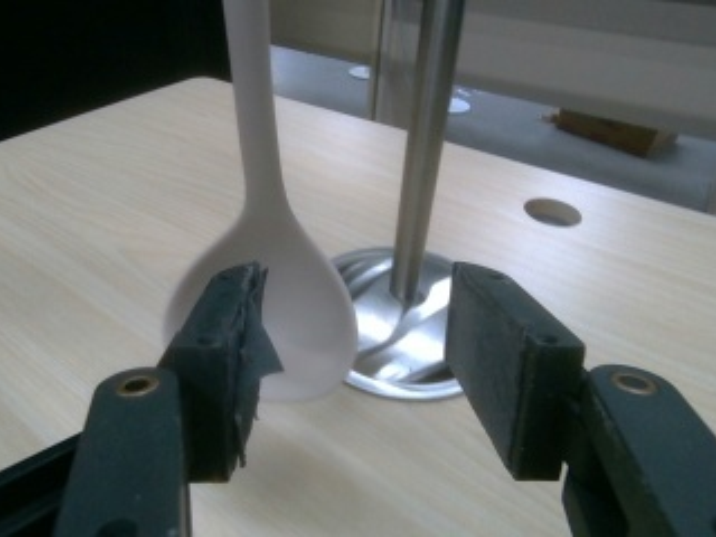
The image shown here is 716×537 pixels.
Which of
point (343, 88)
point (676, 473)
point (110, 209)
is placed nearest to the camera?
point (676, 473)

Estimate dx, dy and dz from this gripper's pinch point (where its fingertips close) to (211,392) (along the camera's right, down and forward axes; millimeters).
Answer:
(-20, 12, -41)

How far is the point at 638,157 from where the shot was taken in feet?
6.275

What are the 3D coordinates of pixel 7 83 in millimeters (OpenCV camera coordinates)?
(-687, -363, 888)

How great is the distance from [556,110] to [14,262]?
223.6 cm

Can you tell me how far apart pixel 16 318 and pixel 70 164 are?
0.227 m

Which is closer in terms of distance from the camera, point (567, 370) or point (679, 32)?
point (567, 370)

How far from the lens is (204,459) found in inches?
2.91

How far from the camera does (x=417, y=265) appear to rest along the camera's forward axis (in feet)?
1.001

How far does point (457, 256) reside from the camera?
0.393 meters

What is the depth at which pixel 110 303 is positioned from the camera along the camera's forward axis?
329mm

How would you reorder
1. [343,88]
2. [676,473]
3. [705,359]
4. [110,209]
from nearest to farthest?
[676,473], [705,359], [110,209], [343,88]

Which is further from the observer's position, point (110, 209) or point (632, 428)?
point (110, 209)

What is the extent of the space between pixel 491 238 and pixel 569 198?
11.4 cm

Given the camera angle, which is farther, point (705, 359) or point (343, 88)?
point (343, 88)

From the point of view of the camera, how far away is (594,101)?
1441mm

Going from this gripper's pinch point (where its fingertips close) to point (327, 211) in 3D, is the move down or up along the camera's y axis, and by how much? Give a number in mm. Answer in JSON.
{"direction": "up", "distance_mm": 57}

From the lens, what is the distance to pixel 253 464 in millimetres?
247

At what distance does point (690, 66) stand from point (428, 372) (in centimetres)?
140.3

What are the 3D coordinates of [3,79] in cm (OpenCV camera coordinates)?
(-69.1, -37.0, 88.0)

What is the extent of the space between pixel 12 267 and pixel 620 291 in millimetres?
457

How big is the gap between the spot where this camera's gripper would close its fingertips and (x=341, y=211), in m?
0.327

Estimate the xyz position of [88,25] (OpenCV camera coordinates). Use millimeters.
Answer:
(-577, -521, 985)

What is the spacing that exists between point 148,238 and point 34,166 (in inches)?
7.52

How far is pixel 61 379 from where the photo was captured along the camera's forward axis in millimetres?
277

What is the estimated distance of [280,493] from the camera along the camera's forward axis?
0.237 m

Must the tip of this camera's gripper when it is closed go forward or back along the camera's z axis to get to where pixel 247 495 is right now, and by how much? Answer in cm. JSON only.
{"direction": "forward", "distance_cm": 12.1}
